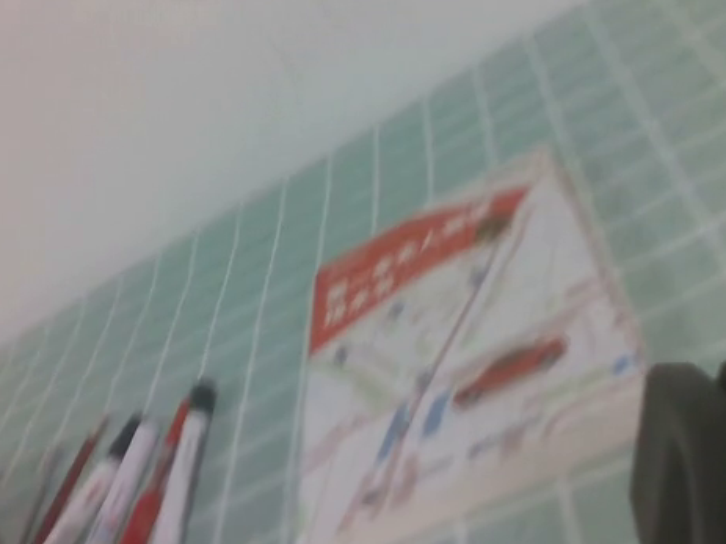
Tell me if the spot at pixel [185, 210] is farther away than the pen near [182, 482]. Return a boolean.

true

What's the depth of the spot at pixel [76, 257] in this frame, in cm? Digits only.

90.1

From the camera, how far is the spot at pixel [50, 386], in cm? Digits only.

80.4

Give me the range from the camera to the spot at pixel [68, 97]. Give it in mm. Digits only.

796

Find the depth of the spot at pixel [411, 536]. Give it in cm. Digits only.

40.7

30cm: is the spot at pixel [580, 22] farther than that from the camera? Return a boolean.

true

